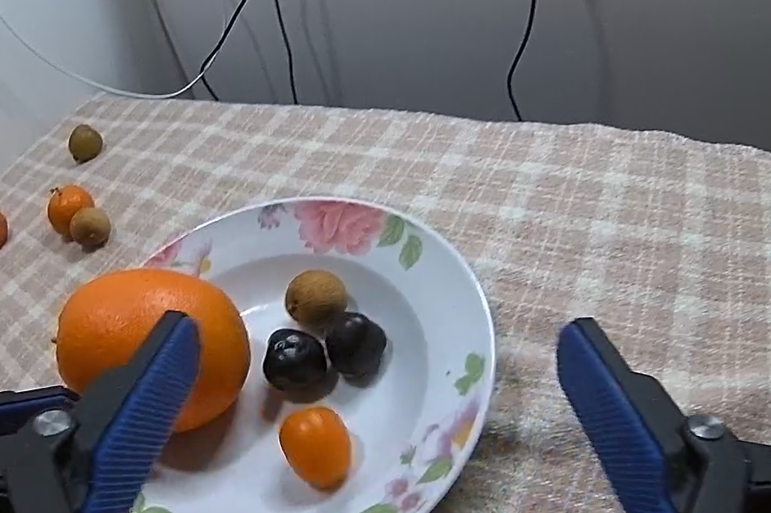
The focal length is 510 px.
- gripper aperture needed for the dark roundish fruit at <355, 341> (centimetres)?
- Approx. 2.3 cm
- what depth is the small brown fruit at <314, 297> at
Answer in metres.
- Approx. 0.199 m
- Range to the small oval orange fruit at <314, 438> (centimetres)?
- Approx. 14.7 cm
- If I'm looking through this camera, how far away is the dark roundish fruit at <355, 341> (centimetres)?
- Approx. 18.2 cm
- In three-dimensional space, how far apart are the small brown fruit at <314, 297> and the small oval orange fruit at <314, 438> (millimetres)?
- Approx. 64 mm
